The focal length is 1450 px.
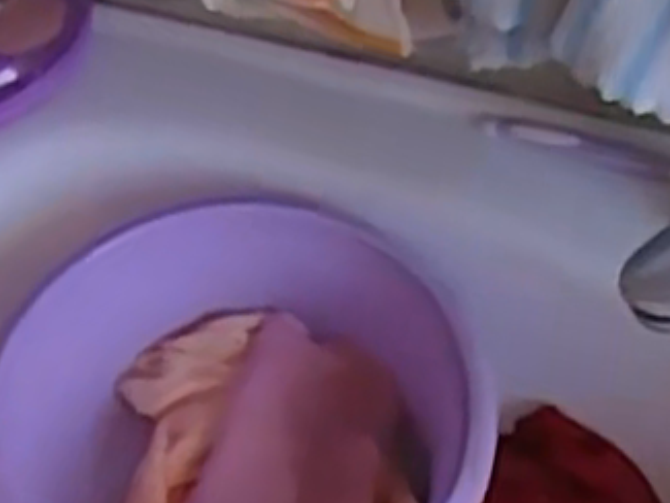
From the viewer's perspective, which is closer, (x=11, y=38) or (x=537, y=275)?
(x=537, y=275)

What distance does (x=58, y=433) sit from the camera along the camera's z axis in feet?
2.709

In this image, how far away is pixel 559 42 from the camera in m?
0.587

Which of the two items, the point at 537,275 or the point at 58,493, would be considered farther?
the point at 58,493

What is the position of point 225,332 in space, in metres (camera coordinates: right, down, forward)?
(-0.061, 0.045, 0.820)

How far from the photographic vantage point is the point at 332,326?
2.631 feet

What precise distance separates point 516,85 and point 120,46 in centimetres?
24.8

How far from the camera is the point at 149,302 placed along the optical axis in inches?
32.15

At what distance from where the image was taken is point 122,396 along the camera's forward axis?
32.55 inches

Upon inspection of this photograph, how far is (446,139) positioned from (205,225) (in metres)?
0.141

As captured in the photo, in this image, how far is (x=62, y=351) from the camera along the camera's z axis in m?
0.814

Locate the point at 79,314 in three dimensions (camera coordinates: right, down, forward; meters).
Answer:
(-0.140, 0.034, 0.812)

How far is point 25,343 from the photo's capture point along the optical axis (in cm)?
79.9

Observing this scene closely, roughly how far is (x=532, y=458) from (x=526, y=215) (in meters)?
0.142

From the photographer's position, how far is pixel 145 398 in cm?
81.6

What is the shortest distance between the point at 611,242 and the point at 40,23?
354mm

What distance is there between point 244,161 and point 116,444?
0.574 ft

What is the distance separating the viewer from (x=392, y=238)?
765 mm

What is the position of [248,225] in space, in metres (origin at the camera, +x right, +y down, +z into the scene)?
(-0.047, -0.014, 0.793)

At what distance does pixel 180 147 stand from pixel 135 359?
122 mm
